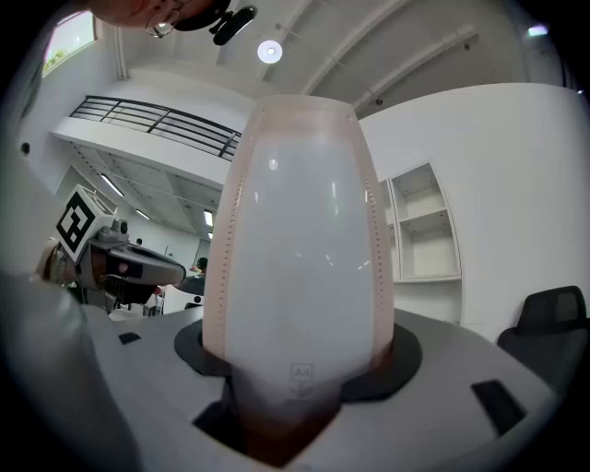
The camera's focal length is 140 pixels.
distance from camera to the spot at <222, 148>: 194.6 cm
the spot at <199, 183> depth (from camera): 210.7 cm
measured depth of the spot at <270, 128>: 8.5 cm
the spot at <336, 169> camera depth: 7.8 cm
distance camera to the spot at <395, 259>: 78.9 cm
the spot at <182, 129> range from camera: 161.3 cm
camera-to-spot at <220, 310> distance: 5.7 cm
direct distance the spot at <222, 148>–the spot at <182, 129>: 85.0 cm
